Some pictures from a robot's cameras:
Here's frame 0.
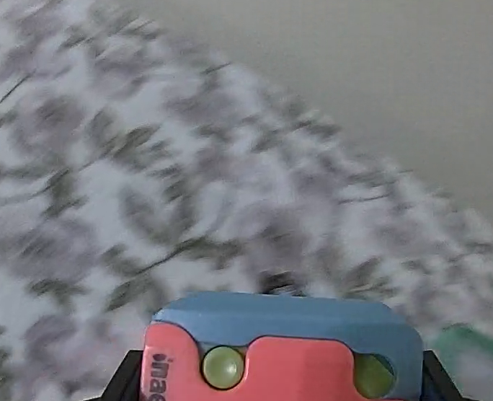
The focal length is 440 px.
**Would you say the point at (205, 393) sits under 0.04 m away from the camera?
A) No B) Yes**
A)

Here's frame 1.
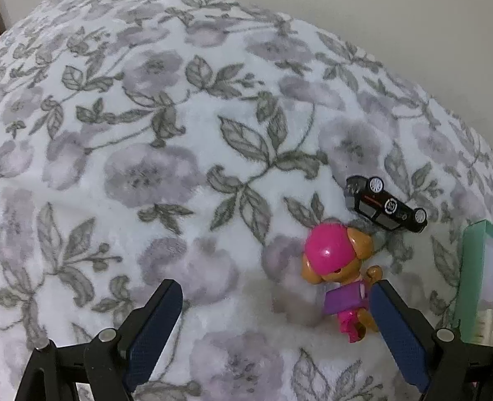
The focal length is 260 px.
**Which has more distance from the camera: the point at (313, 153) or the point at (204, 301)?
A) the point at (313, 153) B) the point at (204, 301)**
A)

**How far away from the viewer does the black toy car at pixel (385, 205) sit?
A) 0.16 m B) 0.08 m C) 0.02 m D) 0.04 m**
A)

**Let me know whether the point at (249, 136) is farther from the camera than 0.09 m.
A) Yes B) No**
A)

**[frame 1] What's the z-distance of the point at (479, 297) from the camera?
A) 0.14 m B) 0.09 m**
A)

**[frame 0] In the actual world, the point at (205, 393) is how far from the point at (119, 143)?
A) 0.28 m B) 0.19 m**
A)

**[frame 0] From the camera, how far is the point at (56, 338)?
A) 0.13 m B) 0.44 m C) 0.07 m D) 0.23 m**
D)

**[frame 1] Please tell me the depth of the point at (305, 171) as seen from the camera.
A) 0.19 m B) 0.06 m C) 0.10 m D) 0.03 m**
A)

